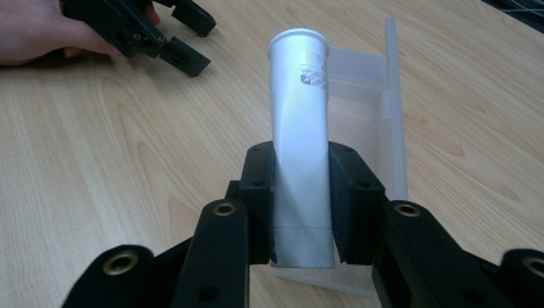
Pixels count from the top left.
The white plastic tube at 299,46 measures 0.02 m across.
